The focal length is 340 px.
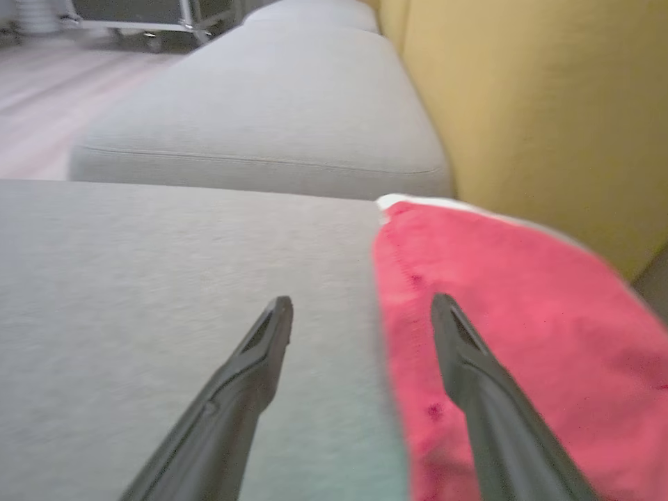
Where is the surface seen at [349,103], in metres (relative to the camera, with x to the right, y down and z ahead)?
(0.027, -0.242, 0.585)

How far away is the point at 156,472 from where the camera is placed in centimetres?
5.9

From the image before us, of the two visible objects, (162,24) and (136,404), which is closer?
(136,404)

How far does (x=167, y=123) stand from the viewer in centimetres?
49.7

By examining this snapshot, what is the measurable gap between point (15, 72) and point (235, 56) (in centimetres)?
191.9

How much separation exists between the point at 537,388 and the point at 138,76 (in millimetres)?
2271

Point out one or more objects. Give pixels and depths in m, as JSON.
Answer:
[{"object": "garment", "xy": [536, 334], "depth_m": 0.149}]

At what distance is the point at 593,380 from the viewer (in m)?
0.141

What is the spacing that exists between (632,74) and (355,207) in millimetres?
312

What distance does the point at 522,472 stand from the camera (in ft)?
0.184

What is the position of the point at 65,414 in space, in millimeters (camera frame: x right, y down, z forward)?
(-119, 73, 150)

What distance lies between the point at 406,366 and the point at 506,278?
73mm

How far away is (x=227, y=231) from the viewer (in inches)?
10.69

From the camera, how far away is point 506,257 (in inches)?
7.26

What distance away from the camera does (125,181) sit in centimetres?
47.4

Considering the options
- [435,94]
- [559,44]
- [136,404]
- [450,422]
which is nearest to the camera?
[450,422]

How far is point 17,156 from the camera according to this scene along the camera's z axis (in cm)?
117.2

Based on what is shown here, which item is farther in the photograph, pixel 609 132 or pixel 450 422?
pixel 609 132
